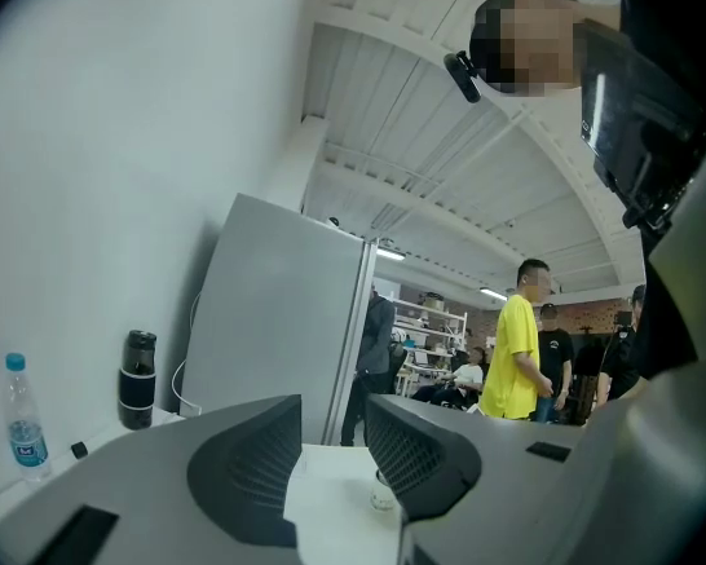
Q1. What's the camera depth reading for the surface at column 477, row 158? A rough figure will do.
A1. 1.6 meters

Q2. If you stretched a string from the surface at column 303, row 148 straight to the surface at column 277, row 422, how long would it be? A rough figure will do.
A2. 1.8 meters

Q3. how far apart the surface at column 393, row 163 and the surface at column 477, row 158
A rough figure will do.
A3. 0.8 meters

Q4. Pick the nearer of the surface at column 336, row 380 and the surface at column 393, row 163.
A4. the surface at column 336, row 380

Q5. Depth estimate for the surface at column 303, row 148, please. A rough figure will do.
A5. 1.4 meters

